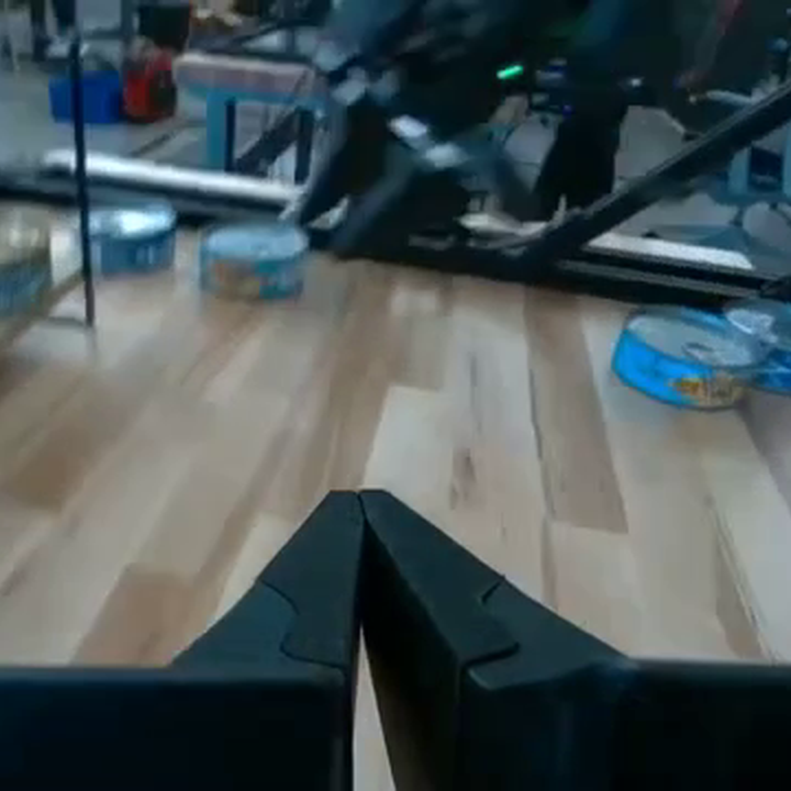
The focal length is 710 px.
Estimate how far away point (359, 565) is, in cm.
7.9
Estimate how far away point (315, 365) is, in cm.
46.3
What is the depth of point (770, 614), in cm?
30.9
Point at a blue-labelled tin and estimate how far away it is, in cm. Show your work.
Position in the image: (686, 359)
Edge pixels: (625, 329), (748, 384)
Size in the image = √((748 − 625)² + (384 − 329)²) = 135 px
Actual size ≈ 8.1 cm
Depth = focal length × actual size ÷ size in the image = 710 × 8.1 ÷ 135 = 42.6 cm
